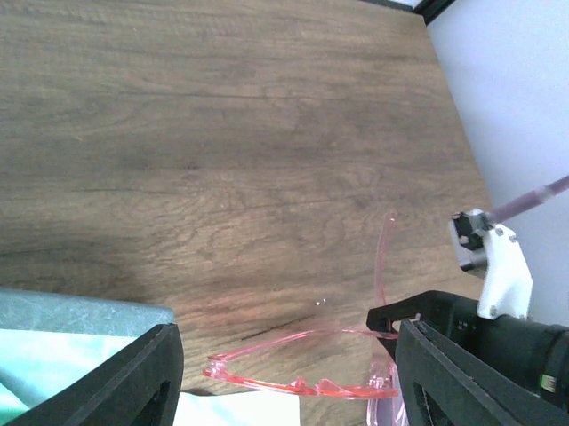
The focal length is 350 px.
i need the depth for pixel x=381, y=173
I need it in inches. about 16.8 inches
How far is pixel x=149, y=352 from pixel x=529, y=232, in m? about 0.608 meters
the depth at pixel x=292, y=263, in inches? about 13.2 inches
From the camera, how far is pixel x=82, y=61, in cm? about 29.4 centimeters
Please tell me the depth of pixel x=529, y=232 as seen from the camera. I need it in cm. about 53.2 centimeters
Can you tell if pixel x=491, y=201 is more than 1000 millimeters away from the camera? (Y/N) N
